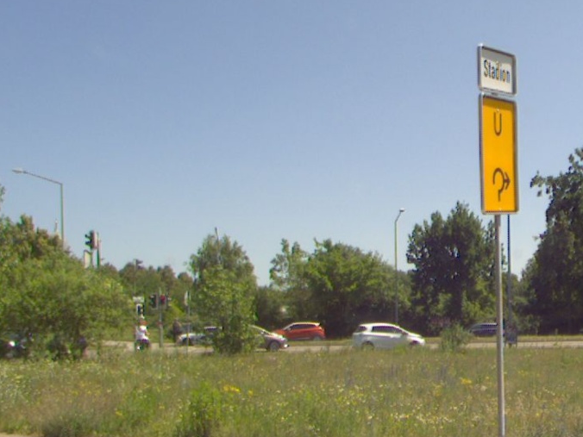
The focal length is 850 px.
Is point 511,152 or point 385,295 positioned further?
point 385,295

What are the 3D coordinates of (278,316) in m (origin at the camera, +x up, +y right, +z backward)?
(-8.18, -1.00, -74.25)

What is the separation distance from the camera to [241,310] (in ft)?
109

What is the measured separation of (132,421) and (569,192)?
37.7 metres

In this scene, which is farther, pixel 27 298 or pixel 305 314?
pixel 305 314

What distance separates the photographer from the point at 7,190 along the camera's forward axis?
27.4 m

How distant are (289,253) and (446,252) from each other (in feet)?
44.6

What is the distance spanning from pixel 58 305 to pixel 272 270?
149 ft

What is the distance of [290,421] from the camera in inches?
400

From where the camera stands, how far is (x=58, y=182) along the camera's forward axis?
54693mm

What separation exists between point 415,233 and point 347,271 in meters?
6.55

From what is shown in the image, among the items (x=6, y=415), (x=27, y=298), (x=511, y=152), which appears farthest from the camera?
(x=27, y=298)

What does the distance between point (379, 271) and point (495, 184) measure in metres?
68.8

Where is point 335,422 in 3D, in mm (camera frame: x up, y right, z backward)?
(-2135, 465, -9133)

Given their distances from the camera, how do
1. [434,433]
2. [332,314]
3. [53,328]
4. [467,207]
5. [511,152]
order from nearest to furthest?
1. [511,152]
2. [434,433]
3. [53,328]
4. [467,207]
5. [332,314]

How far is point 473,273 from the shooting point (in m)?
67.6

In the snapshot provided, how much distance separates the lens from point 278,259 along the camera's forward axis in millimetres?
71931

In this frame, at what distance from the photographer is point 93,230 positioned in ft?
153

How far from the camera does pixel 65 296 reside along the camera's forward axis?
1113 inches

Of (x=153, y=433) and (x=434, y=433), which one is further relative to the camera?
(x=153, y=433)

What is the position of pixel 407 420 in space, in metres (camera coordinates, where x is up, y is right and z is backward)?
(-2.12, 1.26, -9.07)

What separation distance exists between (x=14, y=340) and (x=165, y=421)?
18.6 metres

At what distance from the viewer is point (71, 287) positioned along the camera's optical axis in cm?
2737
